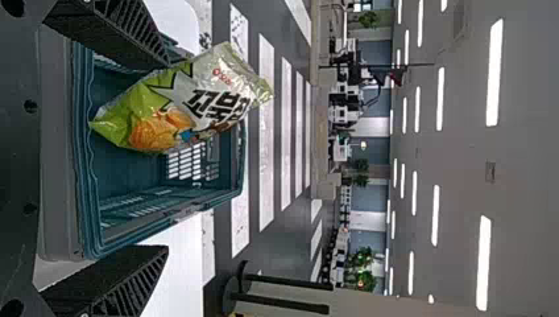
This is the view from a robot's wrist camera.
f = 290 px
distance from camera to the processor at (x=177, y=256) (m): no processor in this image
